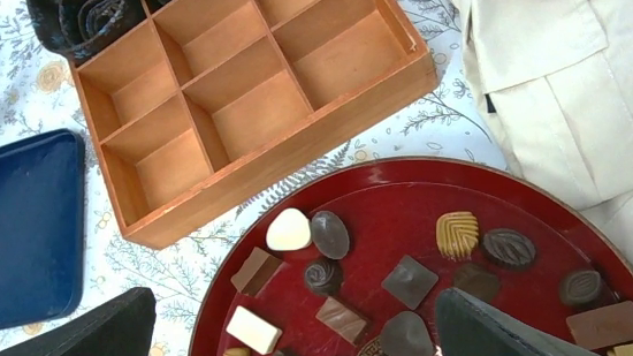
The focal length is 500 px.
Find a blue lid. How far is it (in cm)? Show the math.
Location: (6, 279)
Opposite edges: (5, 327), (7, 145)
Size in pixels = √((7 − 5)² + (327 − 145)²) = 182 px
Physical size ≈ 18.9 cm
Depth = focal length × physical size / size in pixels = 500 × 18.9 / 182 = 51.9 cm
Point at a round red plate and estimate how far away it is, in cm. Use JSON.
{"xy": [388, 197], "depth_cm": 35.5}
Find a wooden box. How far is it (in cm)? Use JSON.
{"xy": [280, 57], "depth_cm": 37.0}
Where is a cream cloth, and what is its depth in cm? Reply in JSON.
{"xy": [626, 95], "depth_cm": 28.6}
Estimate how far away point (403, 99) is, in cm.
36.1
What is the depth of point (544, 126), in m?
0.308
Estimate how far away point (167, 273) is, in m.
0.415
